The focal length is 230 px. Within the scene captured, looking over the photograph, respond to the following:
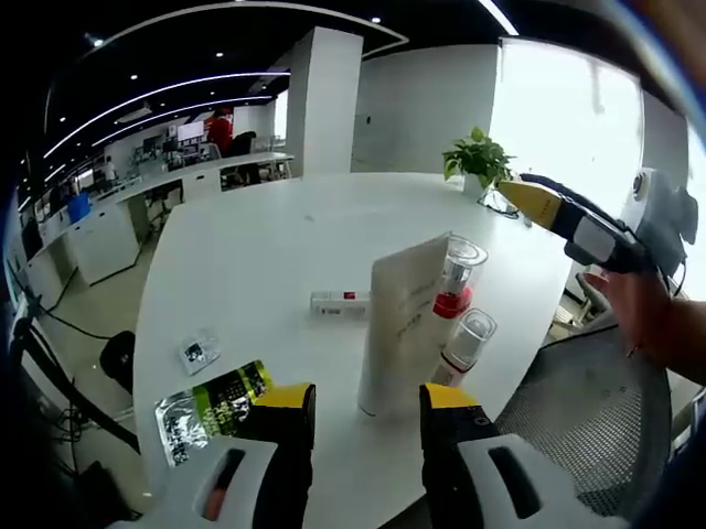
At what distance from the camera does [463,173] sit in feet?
3.456

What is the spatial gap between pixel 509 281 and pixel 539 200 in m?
0.364

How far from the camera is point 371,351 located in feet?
0.448

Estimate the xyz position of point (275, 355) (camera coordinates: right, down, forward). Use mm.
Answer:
(-107, 92, 256)

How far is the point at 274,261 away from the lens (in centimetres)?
42.2

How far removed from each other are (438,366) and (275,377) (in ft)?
0.572

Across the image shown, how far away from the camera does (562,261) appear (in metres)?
0.566

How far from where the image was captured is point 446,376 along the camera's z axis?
18.1 centimetres

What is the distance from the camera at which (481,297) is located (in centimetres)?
38.2

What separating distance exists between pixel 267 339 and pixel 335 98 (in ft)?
9.743

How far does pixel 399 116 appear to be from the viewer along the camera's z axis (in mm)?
2563

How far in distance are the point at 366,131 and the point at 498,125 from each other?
202.0cm

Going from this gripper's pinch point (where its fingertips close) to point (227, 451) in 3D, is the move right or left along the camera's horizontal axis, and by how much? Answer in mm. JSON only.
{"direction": "left", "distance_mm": 40}

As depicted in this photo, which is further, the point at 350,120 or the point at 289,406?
the point at 350,120

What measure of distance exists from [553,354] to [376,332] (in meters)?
0.310

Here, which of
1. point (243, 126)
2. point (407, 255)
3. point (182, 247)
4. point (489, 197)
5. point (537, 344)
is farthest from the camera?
point (243, 126)

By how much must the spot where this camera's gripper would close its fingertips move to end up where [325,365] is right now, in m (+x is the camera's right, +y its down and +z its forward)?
(-0.041, 0.049, 0.129)

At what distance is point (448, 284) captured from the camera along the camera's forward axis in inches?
6.35

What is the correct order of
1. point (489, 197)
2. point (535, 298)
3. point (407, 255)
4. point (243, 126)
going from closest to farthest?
point (407, 255), point (535, 298), point (489, 197), point (243, 126)

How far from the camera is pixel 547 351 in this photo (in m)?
0.264

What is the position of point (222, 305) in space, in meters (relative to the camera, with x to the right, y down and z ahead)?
(-0.220, 0.041, 0.312)

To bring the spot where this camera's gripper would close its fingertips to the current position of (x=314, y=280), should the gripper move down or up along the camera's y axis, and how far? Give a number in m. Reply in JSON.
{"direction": "up", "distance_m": 0.048}

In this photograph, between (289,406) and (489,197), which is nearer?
(289,406)

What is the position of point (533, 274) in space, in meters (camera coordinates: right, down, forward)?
(0.420, -0.011, 0.468)

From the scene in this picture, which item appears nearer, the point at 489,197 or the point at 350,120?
the point at 489,197

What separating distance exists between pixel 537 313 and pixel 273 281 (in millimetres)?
488

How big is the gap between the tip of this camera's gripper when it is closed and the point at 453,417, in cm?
6.2
